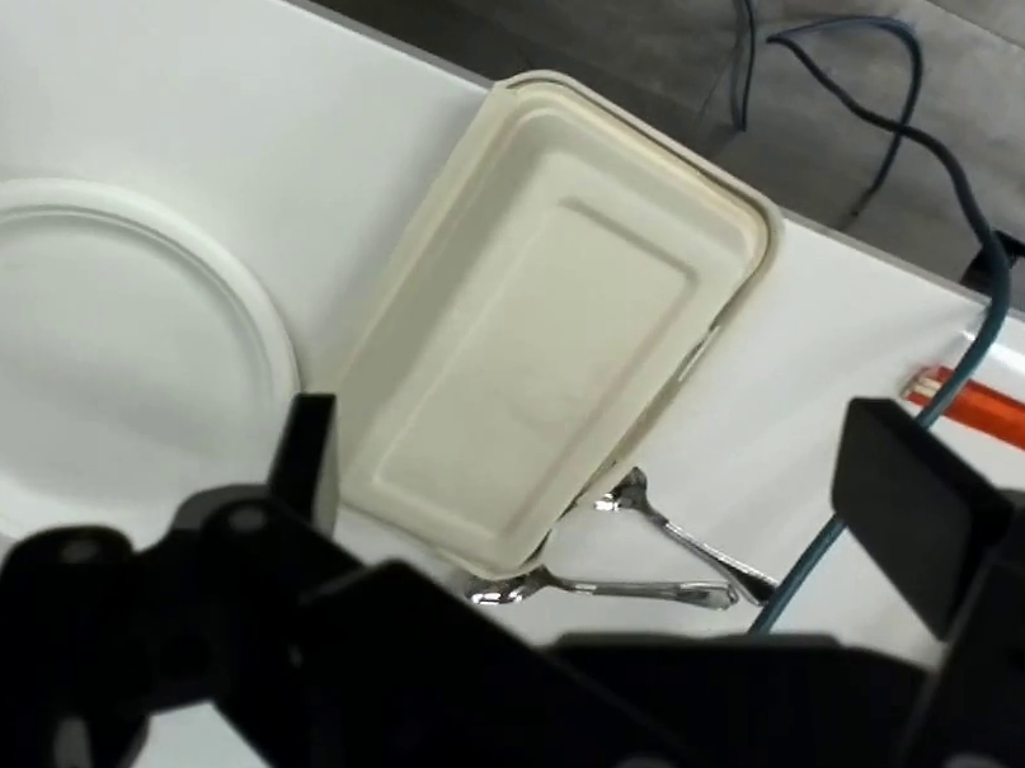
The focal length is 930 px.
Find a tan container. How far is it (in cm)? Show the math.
Position in the image: (523, 342)
Opposite edges: (410, 532), (659, 133)
Size in the image = √((659 − 410)² + (532 − 133)²) = 470 px
Real size ≈ 21.7 cm
Distance from the camera = focal length × real size / size in the image = 930 × 21.7 / 470 = 42.9 cm
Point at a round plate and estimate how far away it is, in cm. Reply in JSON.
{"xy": [74, 356], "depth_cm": 49.4}
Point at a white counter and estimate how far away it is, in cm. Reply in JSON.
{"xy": [122, 64], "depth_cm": 43.4}
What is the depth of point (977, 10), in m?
1.254
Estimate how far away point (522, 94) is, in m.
0.396
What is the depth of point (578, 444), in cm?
43.6
